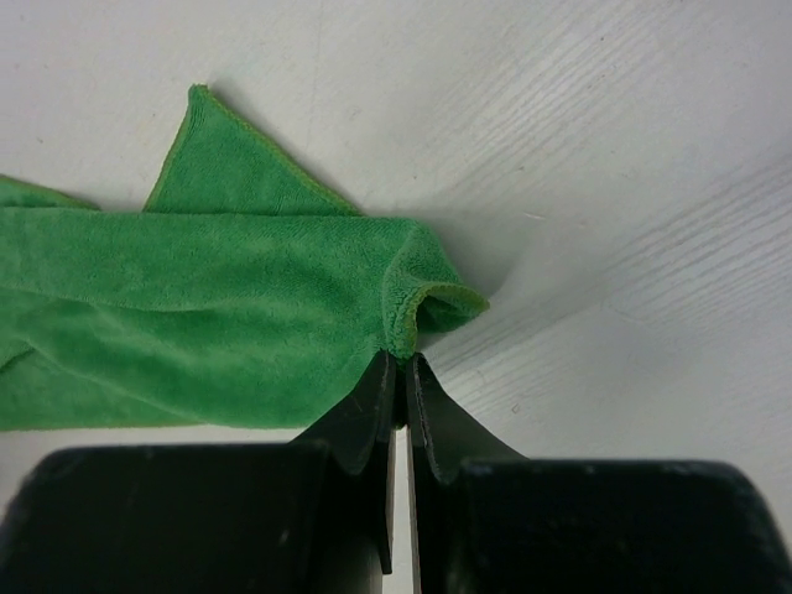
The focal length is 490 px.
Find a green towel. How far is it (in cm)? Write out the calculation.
Pixel: (238, 303)
Opposite edges: (240, 118), (243, 425)
Size in pixels = √((243 - 240)² + (425 - 118)²) = 307 px
Physical size ≈ 16.1 cm
Depth = focal length · physical size / size in pixels = 490 · 16.1 / 307 = 25.7 cm
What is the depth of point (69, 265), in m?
0.277
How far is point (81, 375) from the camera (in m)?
0.304
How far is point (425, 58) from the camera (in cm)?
19.4
